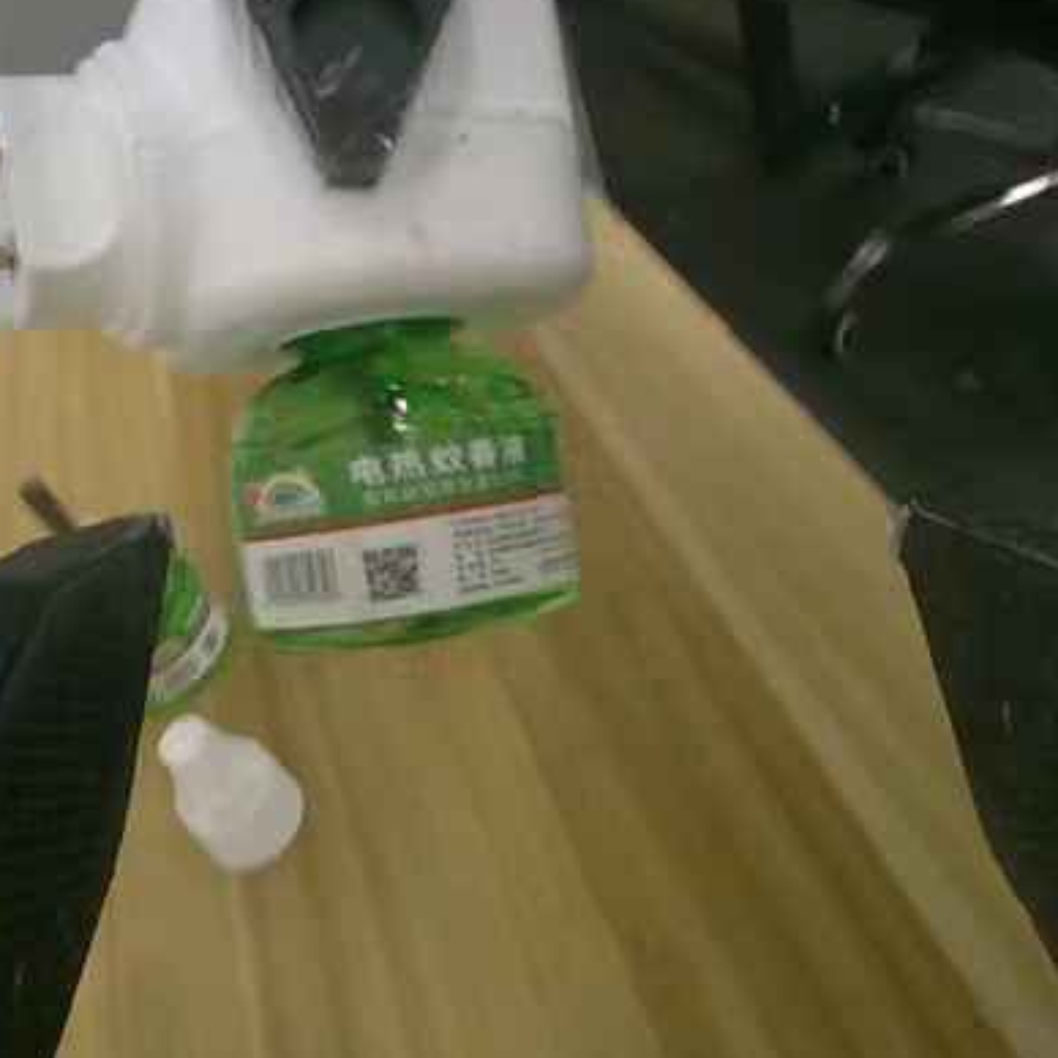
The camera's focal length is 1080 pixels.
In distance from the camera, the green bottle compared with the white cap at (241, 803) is closer.
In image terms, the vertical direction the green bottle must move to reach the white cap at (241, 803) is down.
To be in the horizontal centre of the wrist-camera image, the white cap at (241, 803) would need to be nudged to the right.
